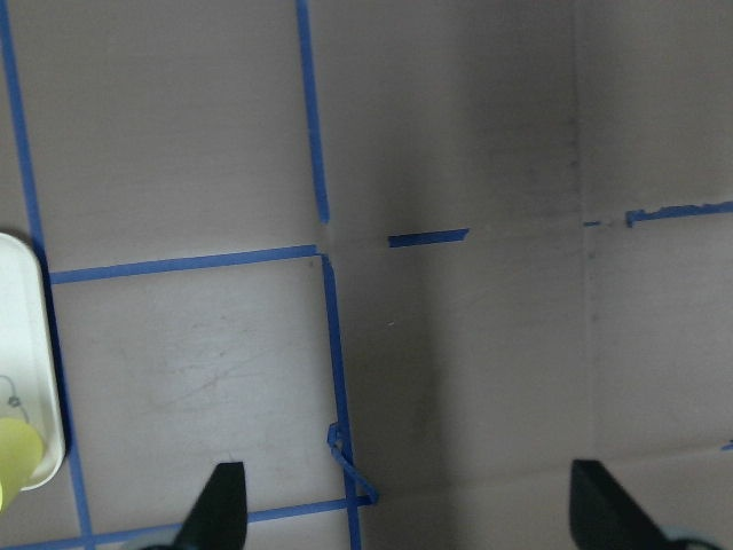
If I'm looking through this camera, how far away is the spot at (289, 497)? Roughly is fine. 49cm
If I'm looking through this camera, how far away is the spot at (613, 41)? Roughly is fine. 47cm
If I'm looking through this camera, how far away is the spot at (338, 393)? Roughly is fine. 49cm
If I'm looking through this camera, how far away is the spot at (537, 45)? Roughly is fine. 47cm
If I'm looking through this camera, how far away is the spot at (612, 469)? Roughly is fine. 52cm
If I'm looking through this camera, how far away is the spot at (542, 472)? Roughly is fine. 52cm
